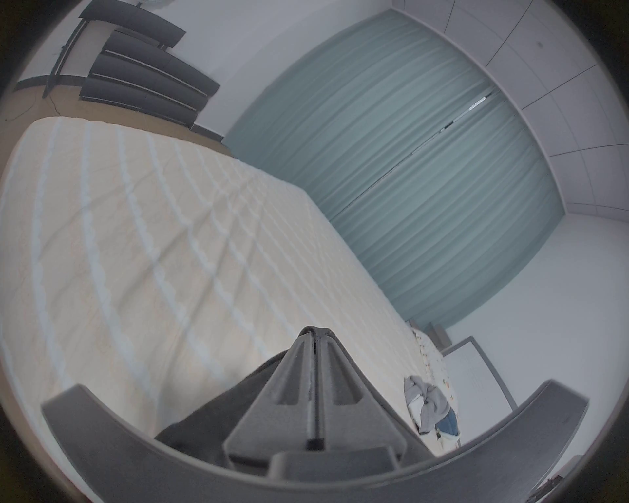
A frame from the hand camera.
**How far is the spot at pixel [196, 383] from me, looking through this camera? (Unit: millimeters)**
around 131 mm

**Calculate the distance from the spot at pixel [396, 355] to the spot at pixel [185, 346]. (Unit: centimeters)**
around 78.3 cm

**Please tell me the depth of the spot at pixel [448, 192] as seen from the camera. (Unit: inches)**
around 50.2 in

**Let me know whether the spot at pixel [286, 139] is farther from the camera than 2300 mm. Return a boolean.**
false

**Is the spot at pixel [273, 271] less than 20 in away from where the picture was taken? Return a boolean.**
true

